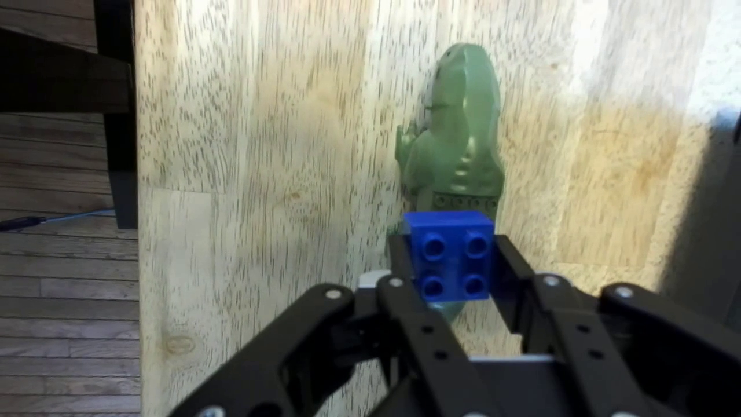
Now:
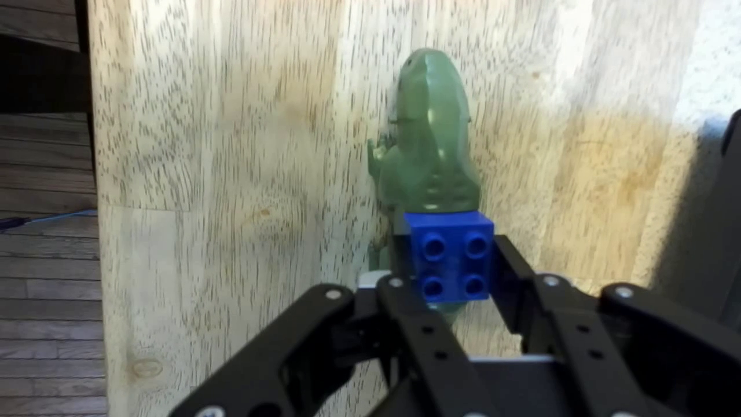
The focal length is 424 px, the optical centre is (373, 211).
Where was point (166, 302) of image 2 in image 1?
[200, 281]
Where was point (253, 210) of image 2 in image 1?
[284, 193]
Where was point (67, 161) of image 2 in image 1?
[82, 162]
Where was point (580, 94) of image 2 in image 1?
[596, 85]
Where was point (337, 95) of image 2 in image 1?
[365, 83]
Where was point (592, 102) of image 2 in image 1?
[608, 92]
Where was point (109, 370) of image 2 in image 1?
[144, 347]
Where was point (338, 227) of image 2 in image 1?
[364, 211]
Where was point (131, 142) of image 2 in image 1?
[172, 126]
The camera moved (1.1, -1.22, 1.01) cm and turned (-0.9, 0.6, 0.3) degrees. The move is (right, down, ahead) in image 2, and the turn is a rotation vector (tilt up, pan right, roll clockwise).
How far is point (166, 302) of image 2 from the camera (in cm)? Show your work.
Match in image 1: (200, 281)
Lens distortion: small
With the camera's turn undone = (200, 281) rotated by (0.9, -0.6, -0.3) degrees = (196, 275)
Shift in x = 196 - 166 = 30 px
Pixels from centre = 196 - 373 = -177 px
Depth = (focal length × move right - pixels from centre × move ahead) / shift = (424 × 1.1 - (-177) × 1.01) / 30 = (466.4 - (-178.77)) / 30 = 645.17 / 30 = 21.5 cm
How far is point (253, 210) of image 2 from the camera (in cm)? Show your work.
Match in image 1: (284, 193)
Lens distortion: small
With the camera's turn undone = (284, 193) rotated by (0.9, -0.6, -0.3) degrees = (279, 187)
Shift in x = 279 - 253 = 26 px
Pixels from centre = 279 - 373 = -94 px
Depth = (focal length × move right - pixels from centre × move ahead) / shift = (424 × 1.1 - (-94) × 1.01) / 26 = (466.4 - (-94.94)) / 26 = 561.34 / 26 = 21.6 cm
